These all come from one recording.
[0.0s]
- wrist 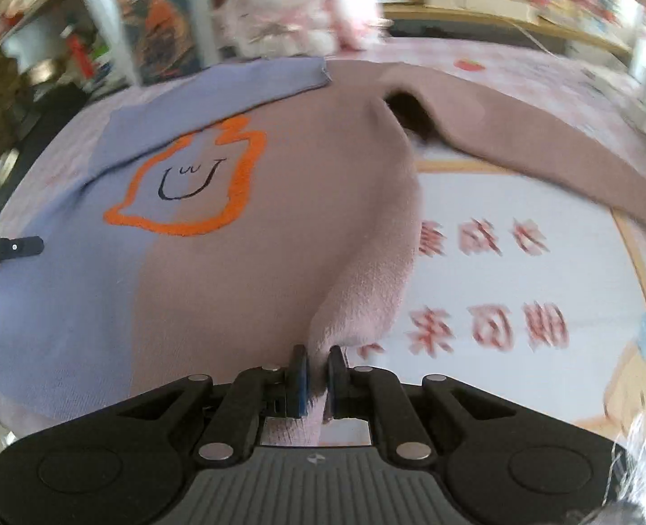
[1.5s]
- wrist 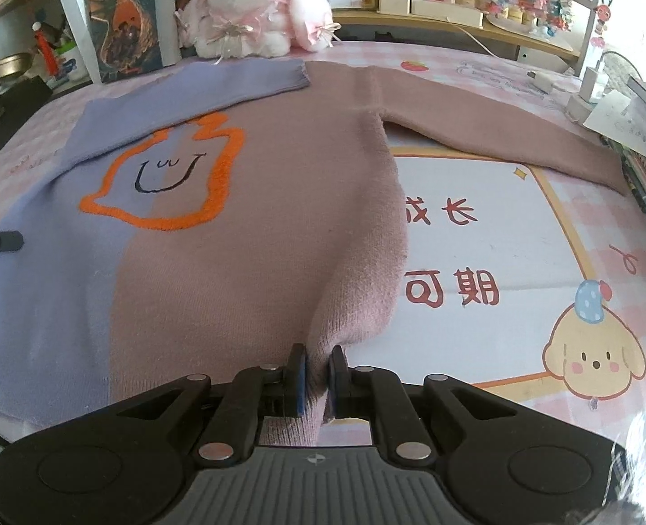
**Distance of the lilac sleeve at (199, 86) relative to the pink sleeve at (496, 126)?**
Approx. 322 mm.

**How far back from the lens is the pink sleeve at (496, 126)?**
Approx. 285 mm.

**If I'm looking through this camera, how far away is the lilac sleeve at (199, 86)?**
Approx. 328 mm.

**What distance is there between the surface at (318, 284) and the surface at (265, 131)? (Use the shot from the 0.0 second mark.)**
Approx. 153 mm.

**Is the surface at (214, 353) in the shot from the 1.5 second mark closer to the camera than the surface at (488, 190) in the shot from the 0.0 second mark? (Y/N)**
Y.

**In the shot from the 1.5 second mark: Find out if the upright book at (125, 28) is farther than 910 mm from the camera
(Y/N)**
N.

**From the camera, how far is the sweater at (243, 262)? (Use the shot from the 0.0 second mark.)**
Approx. 185 mm.

